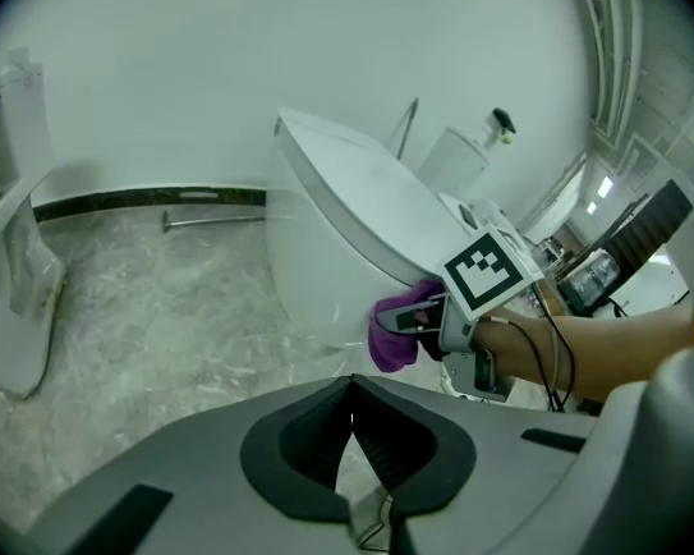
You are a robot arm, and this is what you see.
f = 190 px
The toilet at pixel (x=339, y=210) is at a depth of 27.7 centimetres.
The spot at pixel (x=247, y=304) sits 60.0 centimetres from the camera.
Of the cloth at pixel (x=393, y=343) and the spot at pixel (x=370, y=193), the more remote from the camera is the spot at pixel (x=370, y=193).
